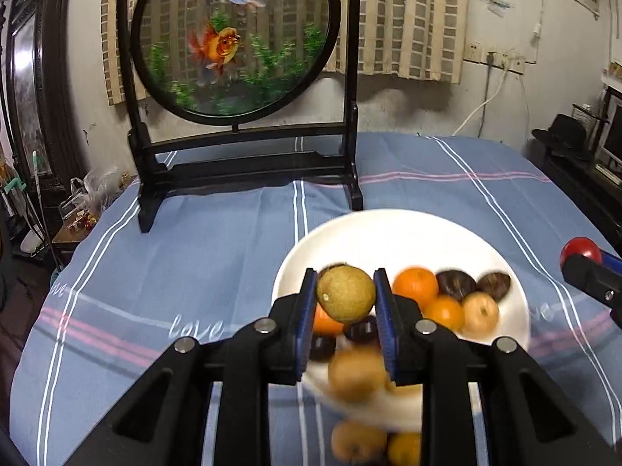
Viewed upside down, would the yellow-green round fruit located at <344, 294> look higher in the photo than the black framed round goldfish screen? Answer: yes
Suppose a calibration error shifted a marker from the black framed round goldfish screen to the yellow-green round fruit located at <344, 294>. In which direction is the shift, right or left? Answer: right
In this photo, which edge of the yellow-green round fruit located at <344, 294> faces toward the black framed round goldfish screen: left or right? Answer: left
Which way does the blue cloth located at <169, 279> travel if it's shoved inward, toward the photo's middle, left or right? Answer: right
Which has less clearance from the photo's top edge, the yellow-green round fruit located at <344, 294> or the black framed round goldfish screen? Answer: the black framed round goldfish screen
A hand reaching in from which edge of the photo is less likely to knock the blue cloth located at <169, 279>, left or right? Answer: right
